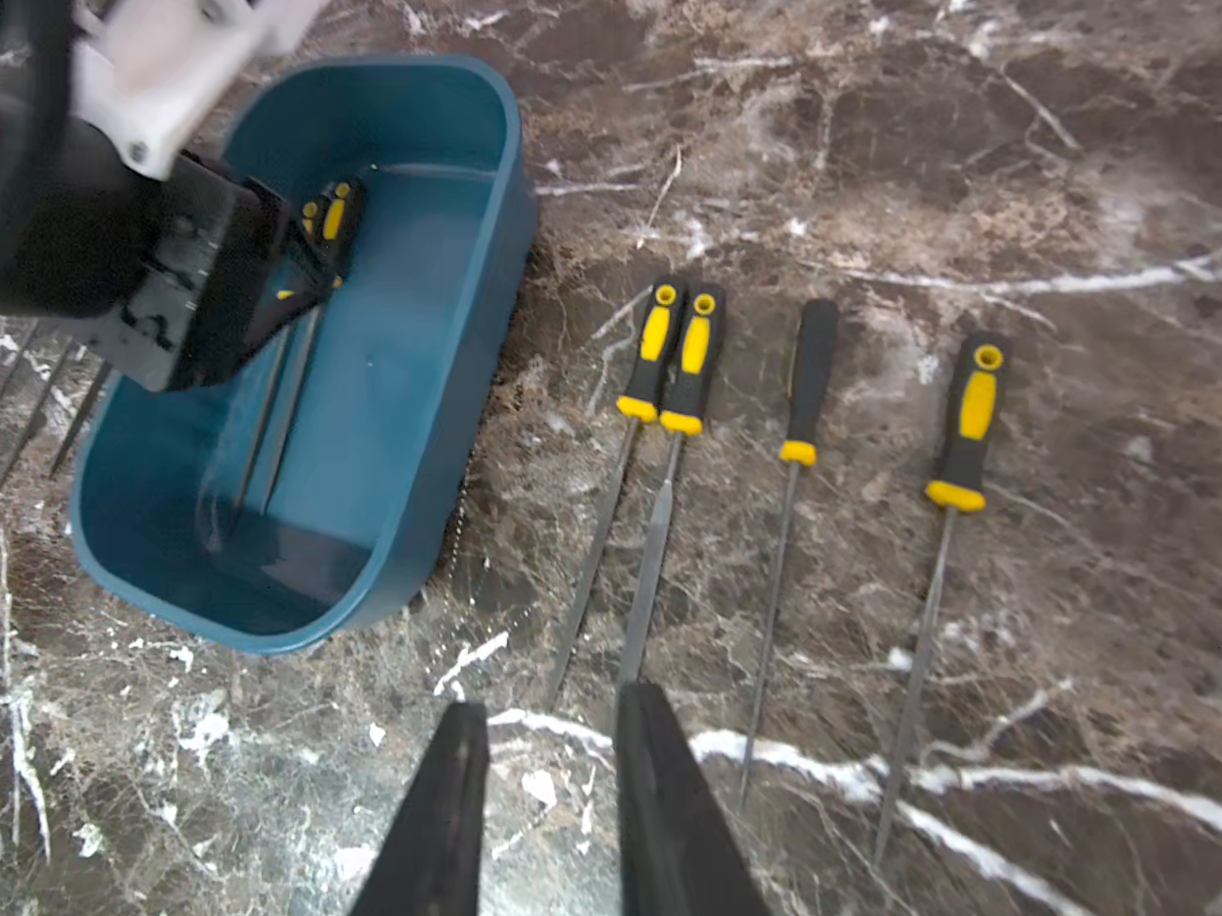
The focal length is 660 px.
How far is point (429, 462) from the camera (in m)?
0.256
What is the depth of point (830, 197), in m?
0.293
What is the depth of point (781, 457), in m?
0.263
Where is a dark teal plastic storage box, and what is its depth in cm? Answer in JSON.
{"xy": [318, 564], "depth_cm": 30.5}
